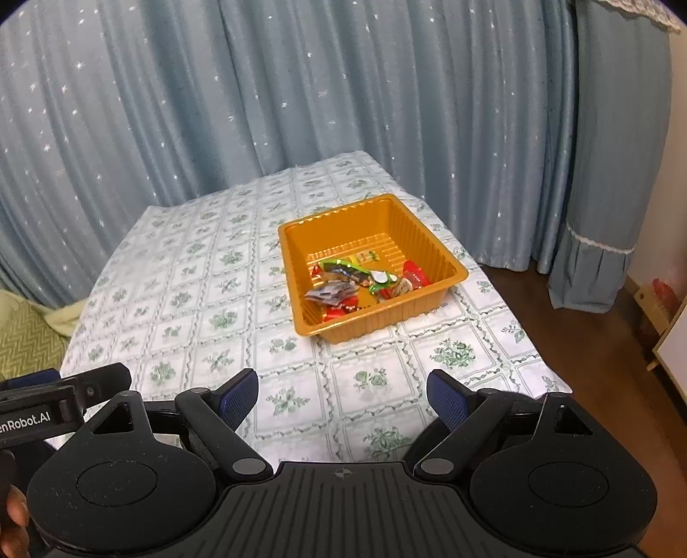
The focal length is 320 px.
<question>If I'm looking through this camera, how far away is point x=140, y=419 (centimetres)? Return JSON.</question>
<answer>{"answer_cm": 6.6}</answer>
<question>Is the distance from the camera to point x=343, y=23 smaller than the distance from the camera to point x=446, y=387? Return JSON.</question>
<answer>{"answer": false}</answer>
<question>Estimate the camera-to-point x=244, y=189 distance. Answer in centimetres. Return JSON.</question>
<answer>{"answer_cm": 89.4}</answer>
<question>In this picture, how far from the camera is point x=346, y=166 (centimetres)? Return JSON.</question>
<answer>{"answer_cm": 85.0}</answer>
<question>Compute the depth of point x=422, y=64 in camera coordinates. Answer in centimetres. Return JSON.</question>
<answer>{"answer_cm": 82.0}</answer>
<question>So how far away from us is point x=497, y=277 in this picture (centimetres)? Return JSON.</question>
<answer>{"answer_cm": 148.7}</answer>
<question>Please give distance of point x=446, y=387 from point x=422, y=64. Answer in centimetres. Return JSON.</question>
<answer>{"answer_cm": 108.3}</answer>
